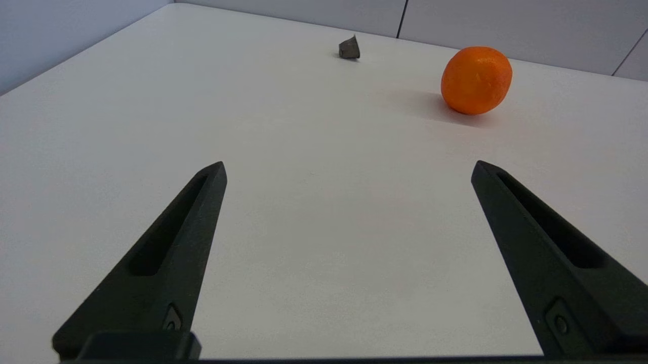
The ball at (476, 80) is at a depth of 0.353 metres.
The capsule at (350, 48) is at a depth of 0.473 metres.
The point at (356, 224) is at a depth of 0.241 metres.
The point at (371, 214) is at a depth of 0.251 metres.
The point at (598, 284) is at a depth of 0.069 metres.
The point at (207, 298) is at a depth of 0.184 metres.
